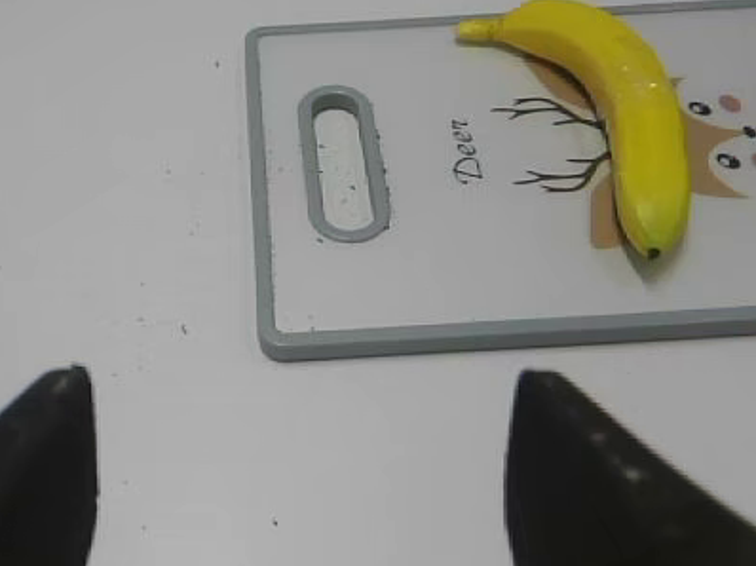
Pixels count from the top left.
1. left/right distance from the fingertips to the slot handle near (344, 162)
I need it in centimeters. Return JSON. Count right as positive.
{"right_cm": 3}
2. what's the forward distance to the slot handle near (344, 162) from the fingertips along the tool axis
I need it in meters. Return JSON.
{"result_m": 0.37}
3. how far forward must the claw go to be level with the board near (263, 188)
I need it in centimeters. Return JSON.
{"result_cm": 35}
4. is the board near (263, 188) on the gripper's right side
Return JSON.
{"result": false}
